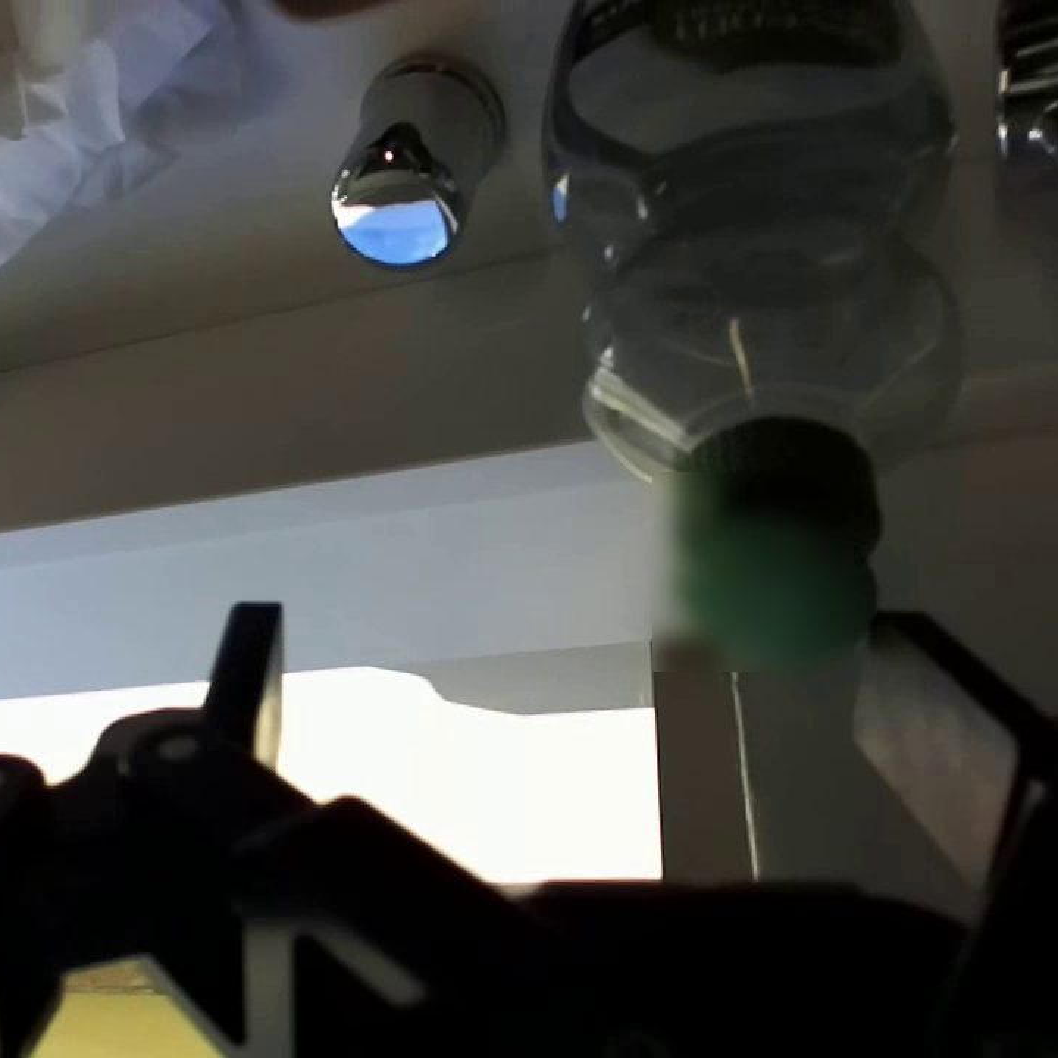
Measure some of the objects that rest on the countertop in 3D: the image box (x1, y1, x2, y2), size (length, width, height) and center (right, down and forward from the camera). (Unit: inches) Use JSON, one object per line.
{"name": "chrome knob", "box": [331, 56, 505, 269], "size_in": [1.7, 1.5, 2.2], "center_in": [-1.3, -4.5, 12.9]}

